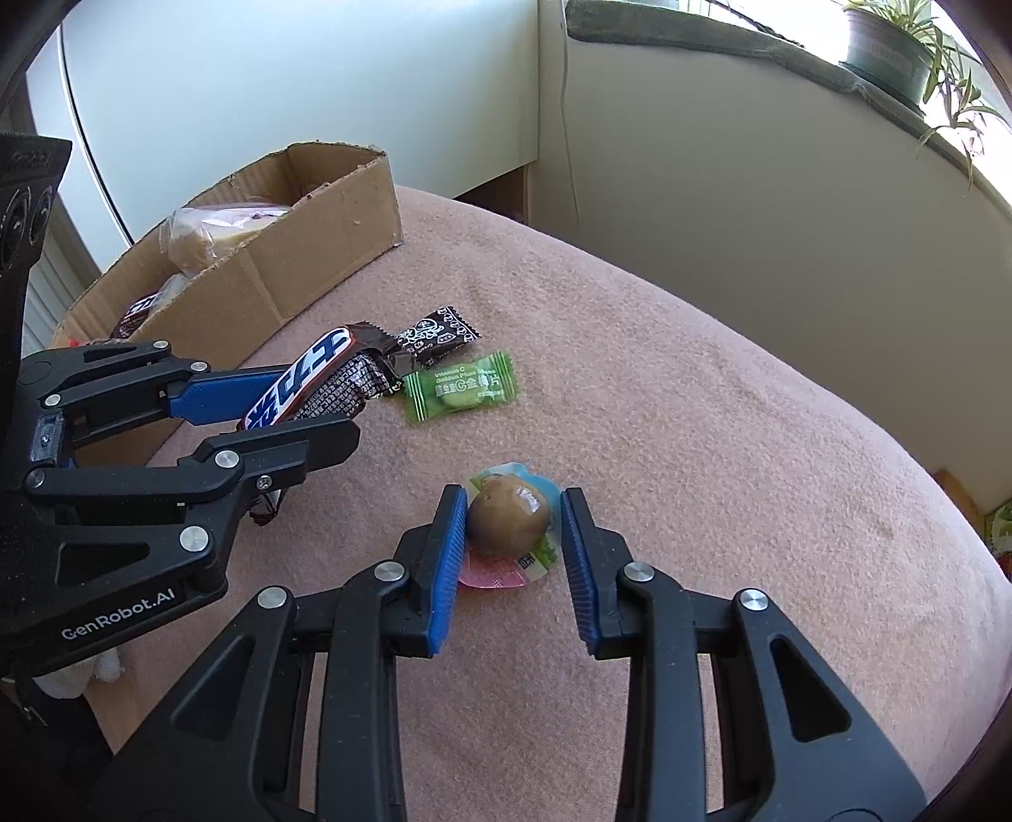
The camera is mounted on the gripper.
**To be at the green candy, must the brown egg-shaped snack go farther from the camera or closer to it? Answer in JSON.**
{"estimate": "farther"}

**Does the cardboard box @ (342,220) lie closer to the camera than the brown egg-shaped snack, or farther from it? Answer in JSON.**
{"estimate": "farther"}

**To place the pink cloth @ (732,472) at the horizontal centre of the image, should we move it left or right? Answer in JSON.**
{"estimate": "left"}

